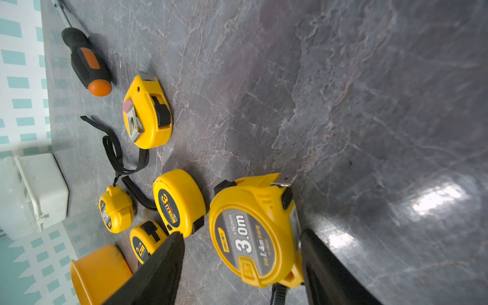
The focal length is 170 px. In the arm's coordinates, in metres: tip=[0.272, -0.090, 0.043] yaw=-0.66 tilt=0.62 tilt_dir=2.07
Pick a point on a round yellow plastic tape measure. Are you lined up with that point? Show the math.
Round yellow plastic tape measure: at (178, 198)
Going straight down, the gripper lands at: (246, 238)
Offset right in the image ≈ -0.065 m
Offset up in the image ≈ 0.003 m
Image right, in the arm's axes = (cos(yaw), sin(yaw)) = (cos(-0.66), sin(-0.66)) = (0.790, -0.613)
Image up, in the arm's axes = (-sin(yaw), cos(yaw)) = (0.613, 0.790)
Move = offset right · image right + offset up · image up = -0.065 · (0.790, -0.613) + 0.003 · (0.613, 0.790) = (-0.050, 0.042) m
Goal = tip + move = (0.272, -0.090) + (-0.050, 0.042) = (0.222, -0.048) m
Distance to move = √((-0.050)² + 0.042²) = 0.065 m
Lined up (within 0.02 m)? 0.065 ≥ 0.02, so no
